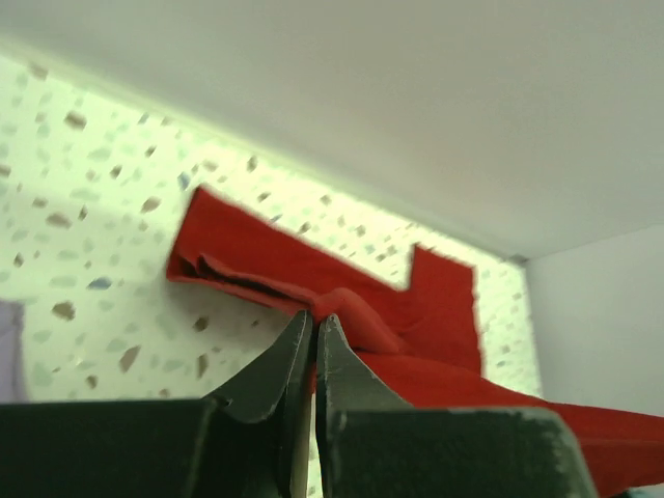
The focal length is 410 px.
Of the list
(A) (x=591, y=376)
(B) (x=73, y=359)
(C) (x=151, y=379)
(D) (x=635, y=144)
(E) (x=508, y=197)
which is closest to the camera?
(B) (x=73, y=359)

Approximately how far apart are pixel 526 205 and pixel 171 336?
64.5 centimetres

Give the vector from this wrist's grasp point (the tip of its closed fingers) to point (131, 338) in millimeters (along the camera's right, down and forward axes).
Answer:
(-199, 62, 253)

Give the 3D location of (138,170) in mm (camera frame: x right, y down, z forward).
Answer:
(-226, -92, 453)

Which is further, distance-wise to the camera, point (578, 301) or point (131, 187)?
point (578, 301)

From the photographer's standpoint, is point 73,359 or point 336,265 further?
point 336,265

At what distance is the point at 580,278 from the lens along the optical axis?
3.010ft

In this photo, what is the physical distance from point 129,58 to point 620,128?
62.9 centimetres

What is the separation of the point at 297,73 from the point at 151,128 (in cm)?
18.5

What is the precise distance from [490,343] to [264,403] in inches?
31.75

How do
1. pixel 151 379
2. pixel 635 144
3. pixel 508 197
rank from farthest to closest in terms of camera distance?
pixel 508 197 → pixel 635 144 → pixel 151 379

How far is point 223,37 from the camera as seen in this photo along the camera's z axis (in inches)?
16.63

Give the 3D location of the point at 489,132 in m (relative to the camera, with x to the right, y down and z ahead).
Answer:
(0.208, -0.166, 0.558)

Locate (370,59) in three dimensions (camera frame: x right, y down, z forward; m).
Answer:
(0.036, -0.213, 0.445)

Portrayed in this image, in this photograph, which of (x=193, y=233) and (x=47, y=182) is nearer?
(x=47, y=182)

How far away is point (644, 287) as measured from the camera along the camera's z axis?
0.816m

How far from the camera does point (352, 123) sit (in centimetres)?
54.5

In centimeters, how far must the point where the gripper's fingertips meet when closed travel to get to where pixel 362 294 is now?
46.8

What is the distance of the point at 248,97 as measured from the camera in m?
0.502

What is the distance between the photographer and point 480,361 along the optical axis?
743mm

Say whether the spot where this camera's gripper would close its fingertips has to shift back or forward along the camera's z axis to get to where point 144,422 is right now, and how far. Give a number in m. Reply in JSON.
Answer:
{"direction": "back", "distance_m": 0.116}

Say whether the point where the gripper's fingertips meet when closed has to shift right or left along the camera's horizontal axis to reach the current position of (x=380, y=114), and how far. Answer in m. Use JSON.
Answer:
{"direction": "right", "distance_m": 0.062}

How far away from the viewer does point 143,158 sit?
1.512ft

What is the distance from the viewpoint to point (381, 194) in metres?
0.701

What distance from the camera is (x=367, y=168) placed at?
0.645m

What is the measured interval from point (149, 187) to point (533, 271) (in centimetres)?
90.1

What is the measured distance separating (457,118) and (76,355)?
0.509 m
